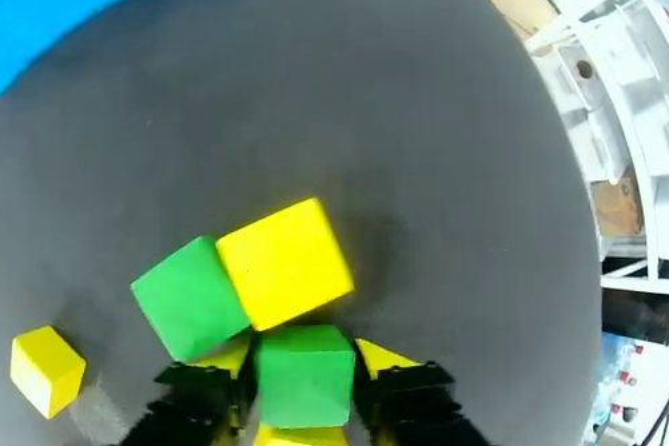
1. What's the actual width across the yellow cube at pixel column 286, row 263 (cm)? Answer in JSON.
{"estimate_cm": 3.2}
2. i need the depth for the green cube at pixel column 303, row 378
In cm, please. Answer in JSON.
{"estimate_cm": 8.2}
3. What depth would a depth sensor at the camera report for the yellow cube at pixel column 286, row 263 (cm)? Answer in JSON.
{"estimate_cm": 7.8}
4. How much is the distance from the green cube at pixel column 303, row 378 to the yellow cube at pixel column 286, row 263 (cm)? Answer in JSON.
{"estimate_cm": 3.8}
